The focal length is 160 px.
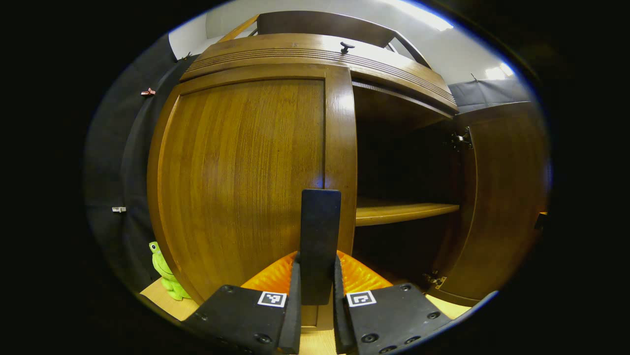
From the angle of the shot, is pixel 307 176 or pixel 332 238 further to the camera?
pixel 307 176

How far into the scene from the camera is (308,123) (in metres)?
0.159

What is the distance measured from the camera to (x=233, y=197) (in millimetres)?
150

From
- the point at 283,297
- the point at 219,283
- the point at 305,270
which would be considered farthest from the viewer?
the point at 219,283

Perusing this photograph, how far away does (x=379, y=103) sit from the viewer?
0.244 m

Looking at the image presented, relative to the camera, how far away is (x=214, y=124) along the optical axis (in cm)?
14.9

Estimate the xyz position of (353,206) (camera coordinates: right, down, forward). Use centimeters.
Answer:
(4.1, 3.2, 15.7)

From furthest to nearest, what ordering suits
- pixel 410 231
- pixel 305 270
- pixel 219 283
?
pixel 410 231
pixel 219 283
pixel 305 270

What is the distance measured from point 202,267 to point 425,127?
22.29 inches

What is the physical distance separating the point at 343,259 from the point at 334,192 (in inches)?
2.56

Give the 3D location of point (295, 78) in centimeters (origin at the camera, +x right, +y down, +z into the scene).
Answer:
(-2.3, -14.1, 15.7)

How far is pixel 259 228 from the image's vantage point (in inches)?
5.99

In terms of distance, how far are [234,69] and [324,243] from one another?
0.263 metres

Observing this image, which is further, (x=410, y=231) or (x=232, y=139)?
(x=410, y=231)

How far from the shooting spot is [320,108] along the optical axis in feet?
0.524

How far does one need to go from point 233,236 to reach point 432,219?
428 mm

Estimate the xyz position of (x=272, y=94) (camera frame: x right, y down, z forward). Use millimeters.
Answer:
(-48, -112, 156)

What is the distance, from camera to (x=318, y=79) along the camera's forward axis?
0.159m

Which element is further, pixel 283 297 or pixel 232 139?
pixel 232 139

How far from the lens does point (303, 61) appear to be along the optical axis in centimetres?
16.9

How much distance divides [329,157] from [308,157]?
0.069 ft

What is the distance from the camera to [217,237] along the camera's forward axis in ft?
0.480

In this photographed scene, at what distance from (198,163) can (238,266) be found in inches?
5.74
